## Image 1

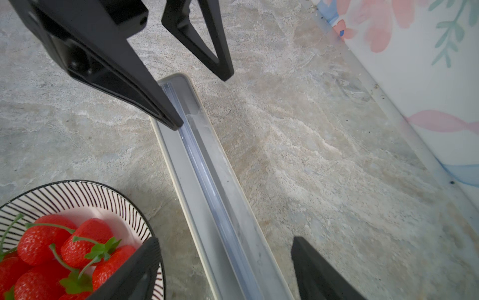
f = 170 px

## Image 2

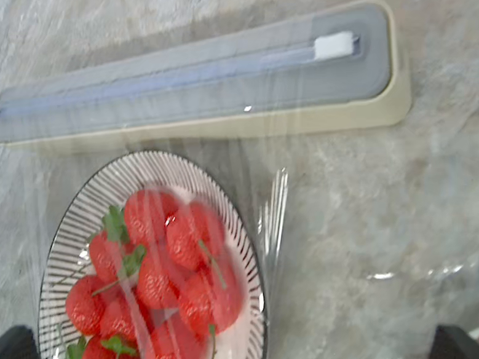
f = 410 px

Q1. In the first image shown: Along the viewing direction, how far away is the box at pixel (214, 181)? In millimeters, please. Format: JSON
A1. {"answer_mm": 139}

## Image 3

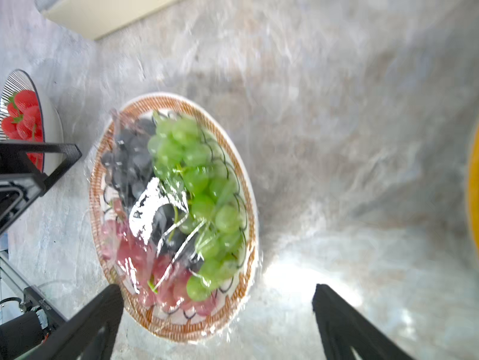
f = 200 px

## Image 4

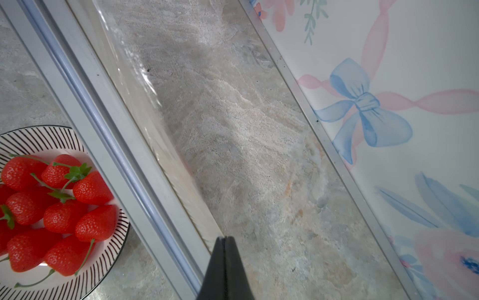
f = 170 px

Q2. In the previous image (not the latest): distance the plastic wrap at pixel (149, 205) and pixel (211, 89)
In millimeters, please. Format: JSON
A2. {"answer_mm": 114}

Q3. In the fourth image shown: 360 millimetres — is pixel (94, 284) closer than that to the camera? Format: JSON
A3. {"answer": true}

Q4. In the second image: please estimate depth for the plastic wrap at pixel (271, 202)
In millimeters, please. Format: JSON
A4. {"answer_mm": 297}

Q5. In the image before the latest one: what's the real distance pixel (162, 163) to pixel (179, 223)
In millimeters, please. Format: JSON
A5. {"answer_mm": 44}

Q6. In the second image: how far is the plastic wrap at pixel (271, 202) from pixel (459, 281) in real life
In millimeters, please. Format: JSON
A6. {"answer_mm": 121}

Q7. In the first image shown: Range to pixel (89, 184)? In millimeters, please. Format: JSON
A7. {"answer_mm": 164}

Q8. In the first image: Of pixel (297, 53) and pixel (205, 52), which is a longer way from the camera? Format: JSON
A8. {"answer": "pixel (297, 53)"}

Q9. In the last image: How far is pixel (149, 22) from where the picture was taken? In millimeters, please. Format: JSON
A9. {"answer_mm": 302}

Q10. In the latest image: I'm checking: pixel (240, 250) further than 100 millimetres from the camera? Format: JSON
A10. {"answer": true}

